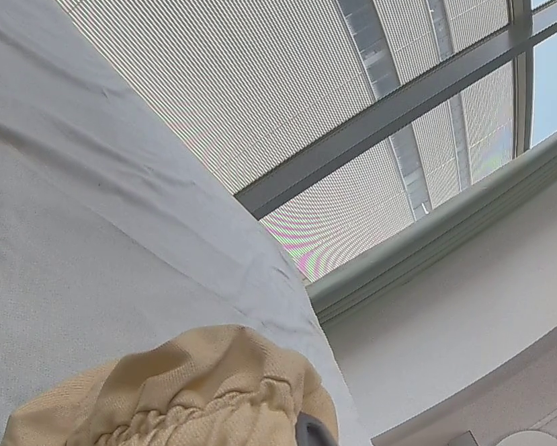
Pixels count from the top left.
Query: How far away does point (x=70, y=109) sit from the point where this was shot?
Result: 562 millimeters
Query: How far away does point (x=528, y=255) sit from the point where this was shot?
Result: 1934 millimeters
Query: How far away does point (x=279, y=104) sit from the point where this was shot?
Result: 1395 millimeters
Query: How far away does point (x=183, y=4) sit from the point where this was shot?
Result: 1011 millimeters
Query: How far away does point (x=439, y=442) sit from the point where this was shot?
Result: 2089 millimeters
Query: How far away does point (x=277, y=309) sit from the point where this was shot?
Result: 1051 millimeters
